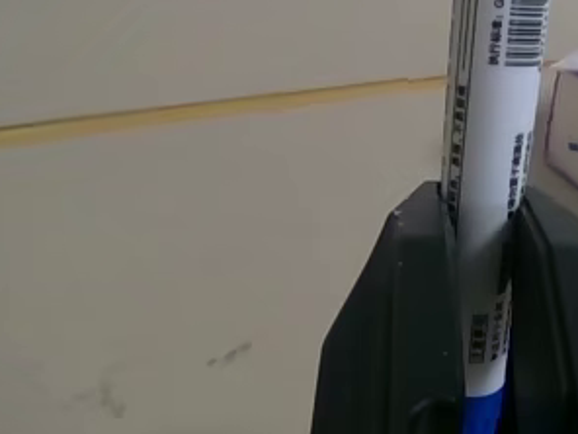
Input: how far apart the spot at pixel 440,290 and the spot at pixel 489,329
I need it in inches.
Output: 1.3
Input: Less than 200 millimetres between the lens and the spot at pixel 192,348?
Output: Nope
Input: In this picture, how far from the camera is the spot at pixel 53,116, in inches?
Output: 17.7
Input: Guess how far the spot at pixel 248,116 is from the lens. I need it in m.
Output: 0.434
